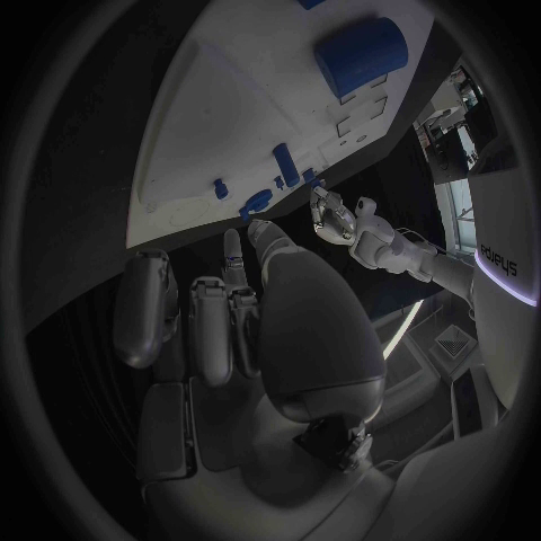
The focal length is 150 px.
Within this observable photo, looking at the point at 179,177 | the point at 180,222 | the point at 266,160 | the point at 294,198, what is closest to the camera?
the point at 179,177

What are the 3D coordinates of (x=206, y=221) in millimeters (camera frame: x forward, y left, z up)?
(263, 110, 72)

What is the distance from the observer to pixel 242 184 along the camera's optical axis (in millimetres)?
203

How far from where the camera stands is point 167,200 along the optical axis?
0.380ft

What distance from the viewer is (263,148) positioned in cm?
12.9

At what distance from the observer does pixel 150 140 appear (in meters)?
0.070

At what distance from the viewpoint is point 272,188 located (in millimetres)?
295

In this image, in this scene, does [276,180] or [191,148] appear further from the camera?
[276,180]

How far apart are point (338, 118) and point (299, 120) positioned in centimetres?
4.3

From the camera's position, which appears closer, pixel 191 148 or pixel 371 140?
pixel 191 148

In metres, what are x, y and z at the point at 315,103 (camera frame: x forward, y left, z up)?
(0.110, -0.048, 0.131)

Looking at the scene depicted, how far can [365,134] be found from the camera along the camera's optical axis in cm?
20.2

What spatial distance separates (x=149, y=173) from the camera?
77 millimetres

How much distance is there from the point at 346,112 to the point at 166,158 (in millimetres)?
170

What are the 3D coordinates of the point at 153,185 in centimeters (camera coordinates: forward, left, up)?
(9.0, 8.5, 5.1)

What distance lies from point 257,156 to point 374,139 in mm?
314

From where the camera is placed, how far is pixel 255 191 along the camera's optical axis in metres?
0.258

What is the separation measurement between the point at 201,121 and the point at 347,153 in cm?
33.0

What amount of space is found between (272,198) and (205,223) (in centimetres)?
18.0

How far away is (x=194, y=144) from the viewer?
0.083 metres

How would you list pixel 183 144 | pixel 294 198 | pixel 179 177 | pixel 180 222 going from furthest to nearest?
pixel 294 198
pixel 180 222
pixel 179 177
pixel 183 144

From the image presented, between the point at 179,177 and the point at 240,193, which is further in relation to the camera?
the point at 240,193
